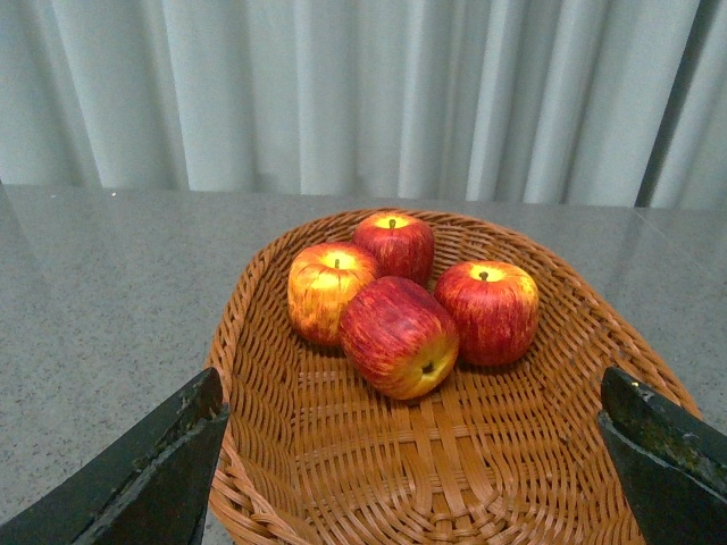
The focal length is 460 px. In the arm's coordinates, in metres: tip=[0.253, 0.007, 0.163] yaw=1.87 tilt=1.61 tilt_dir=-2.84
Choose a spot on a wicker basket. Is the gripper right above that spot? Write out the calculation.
Wicker basket: pixel (498, 460)
Going straight down, the gripper lands: below the picture
Error right in the picture ≈ 0.068 m
Error up in the picture ≈ 0.095 m
Picture right, in the arm's axes = (cos(yaw), sin(yaw)) = (cos(1.87), sin(1.87)) = (-0.295, 0.956)
Picture up, in the arm's axes = (-sin(yaw), cos(yaw)) = (-0.956, -0.295)
Move = error right × picture right + error up × picture up = 0.068 × (-0.295, 0.956) + 0.095 × (-0.956, -0.295) = (-0.111, 0.037) m
Goal = tip + move = (0.253, 0.007) + (-0.111, 0.037) = (0.142, 0.044) m
Distance to move = √((-0.111)² + 0.037²) = 0.117 m
Lined up (within 0.02 m)? 0.117 ≥ 0.02, so no
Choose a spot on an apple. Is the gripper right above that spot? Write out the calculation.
Apple: pixel (400, 337)
Going straight down, the gripper lands: below the picture
Error right in the picture ≈ 0.013 m
Error up in the picture ≈ 0.129 m
Picture right, in the arm's axes = (cos(yaw), sin(yaw)) = (cos(1.87), sin(1.87)) = (-0.295, 0.956)
Picture up, in the arm's axes = (-sin(yaw), cos(yaw)) = (-0.956, -0.295)
Move = error right × picture right + error up × picture up = 0.013 × (-0.295, 0.956) + 0.129 × (-0.956, -0.295) = (-0.127, -0.026) m
Goal = tip + move = (0.253, 0.007) + (-0.127, -0.026) = (0.126, -0.019) m
Distance to move = √((-0.127)² + (-0.026)²) = 0.130 m
Lined up (within 0.02 m)? 0.130 ≥ 0.02, so no
